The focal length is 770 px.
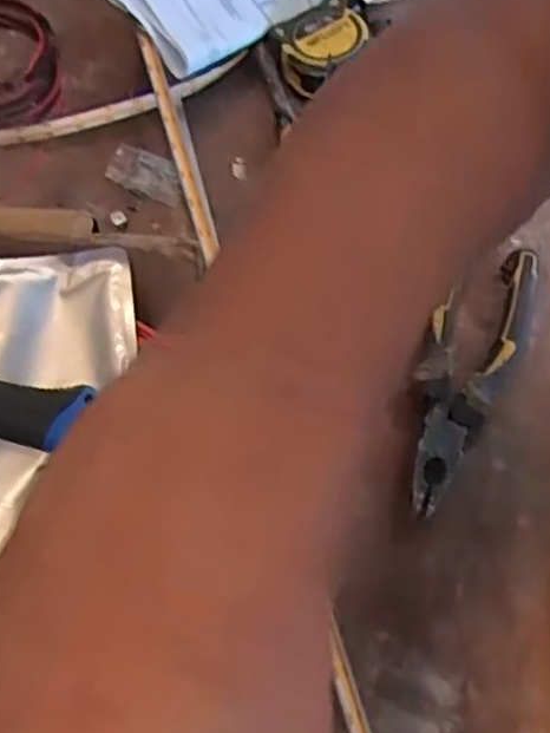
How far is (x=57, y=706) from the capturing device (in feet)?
0.386

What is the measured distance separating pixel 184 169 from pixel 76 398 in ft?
0.564

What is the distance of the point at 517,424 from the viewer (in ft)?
1.561

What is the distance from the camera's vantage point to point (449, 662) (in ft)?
1.365

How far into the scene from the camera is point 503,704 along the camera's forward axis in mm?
406

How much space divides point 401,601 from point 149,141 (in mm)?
372

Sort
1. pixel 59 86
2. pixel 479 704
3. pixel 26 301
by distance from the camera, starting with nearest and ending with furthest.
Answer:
pixel 479 704 < pixel 26 301 < pixel 59 86

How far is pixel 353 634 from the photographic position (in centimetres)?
42.0

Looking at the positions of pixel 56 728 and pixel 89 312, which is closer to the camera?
pixel 56 728

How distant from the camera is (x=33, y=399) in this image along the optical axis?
1.419ft

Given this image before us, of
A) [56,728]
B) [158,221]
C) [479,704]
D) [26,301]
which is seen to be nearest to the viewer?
[56,728]

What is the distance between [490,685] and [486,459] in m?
0.129

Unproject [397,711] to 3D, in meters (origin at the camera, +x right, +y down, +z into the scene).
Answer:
(0.066, 0.186, 0.404)

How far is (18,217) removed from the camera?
45.5 centimetres

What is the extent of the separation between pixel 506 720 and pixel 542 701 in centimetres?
2.2

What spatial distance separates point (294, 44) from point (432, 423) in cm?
30.4

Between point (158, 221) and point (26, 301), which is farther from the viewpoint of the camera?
point (158, 221)

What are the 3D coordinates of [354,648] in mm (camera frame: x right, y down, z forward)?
(44, 157, 419)

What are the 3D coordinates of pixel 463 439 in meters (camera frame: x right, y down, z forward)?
(0.111, 0.044, 0.454)

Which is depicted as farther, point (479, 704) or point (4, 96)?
point (4, 96)

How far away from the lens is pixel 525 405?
0.479 m

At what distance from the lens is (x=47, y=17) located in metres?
0.622

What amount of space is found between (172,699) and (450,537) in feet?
1.142
